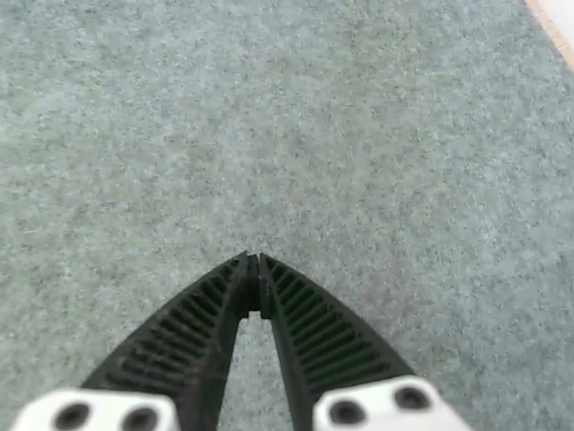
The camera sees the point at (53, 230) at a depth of nineteen centimetres.
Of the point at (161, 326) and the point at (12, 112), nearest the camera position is the point at (161, 326).
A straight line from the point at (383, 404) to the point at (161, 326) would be five centimetres long.
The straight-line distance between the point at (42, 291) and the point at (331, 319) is fourteen centimetres.
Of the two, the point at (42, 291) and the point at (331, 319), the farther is the point at (42, 291).
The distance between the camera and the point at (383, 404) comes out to seven centimetres.
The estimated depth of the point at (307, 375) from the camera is nine centimetres.
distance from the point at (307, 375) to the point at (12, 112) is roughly twenty centimetres
